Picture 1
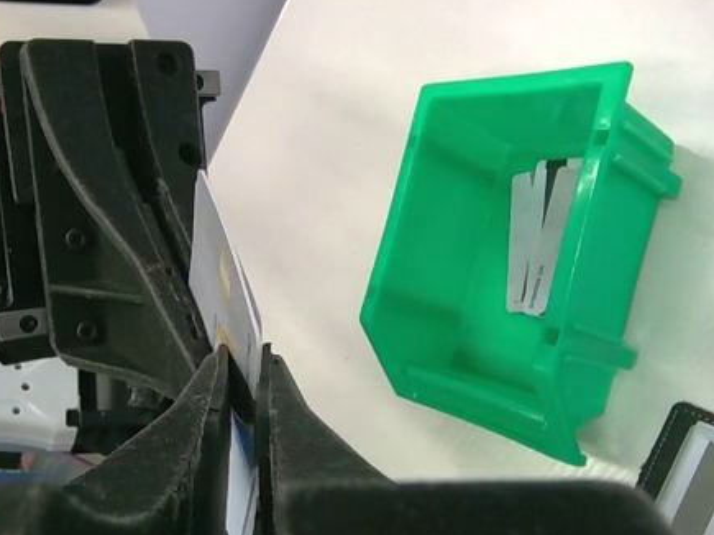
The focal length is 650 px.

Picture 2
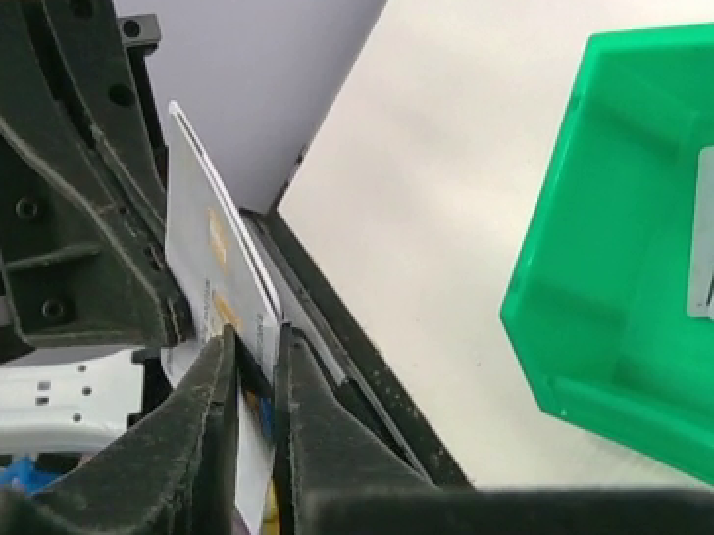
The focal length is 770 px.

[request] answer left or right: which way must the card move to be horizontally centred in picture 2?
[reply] Right
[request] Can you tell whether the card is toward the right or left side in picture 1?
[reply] Left
